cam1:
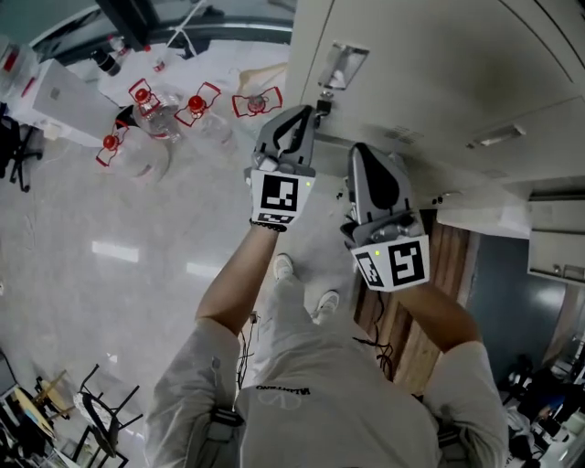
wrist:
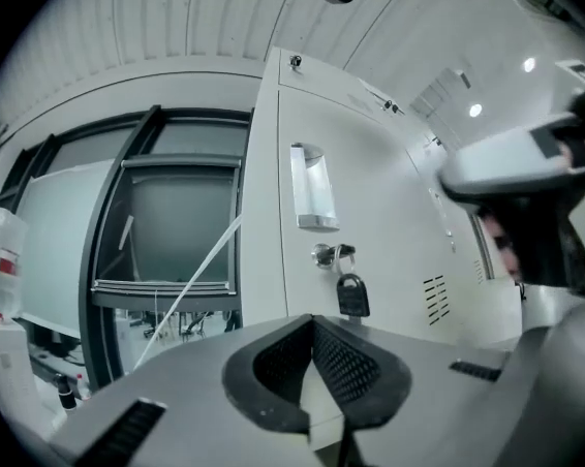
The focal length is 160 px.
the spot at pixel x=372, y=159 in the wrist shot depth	209 mm
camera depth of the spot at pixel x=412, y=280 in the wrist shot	156 mm
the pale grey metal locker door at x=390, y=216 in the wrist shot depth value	177 mm
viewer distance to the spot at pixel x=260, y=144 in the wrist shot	156 mm
